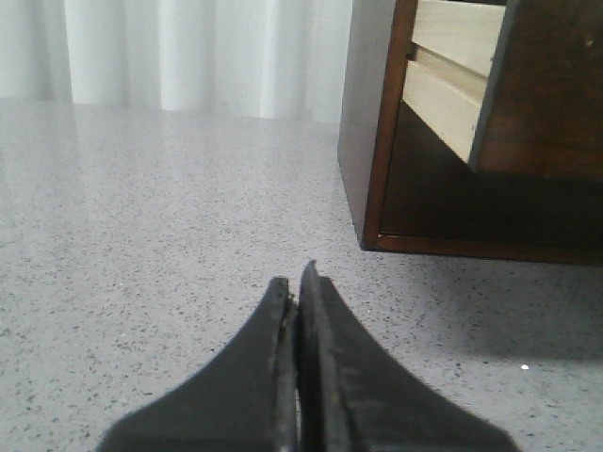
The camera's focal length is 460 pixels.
> Give me the range from the camera to the spot at pixel 116,72. Report lengths in mm. Reply in plain English.
It's roughly 718 millimeters from the lens.
> The spot at pixel 491,256 is how far from the camera (mm)? Reply in plain English.
I'd say 350 millimeters.
> Could you estimate how far the spot at pixel 577,102 is from the camera (mm)? Reply in plain English.
Maybe 171 millimeters.
> Which is at a greater distance from the camera, the spot at pixel 462,54 or the spot at pixel 413,40? Reply in plain English.
The more distant is the spot at pixel 413,40.
> What's the depth to the spot at pixel 436,201 (mm)? Reply in plain English.
About 334 millimeters from the camera.
> What distance is the spot at pixel 122,49 from the camera at (mm)? Reply in plain English.
Maybe 703 millimeters.
> How far off is the spot at pixel 491,256 from the spot at pixel 413,40 (mm)? Reply in plain English.
Roughly 170 millimeters in a straight line.
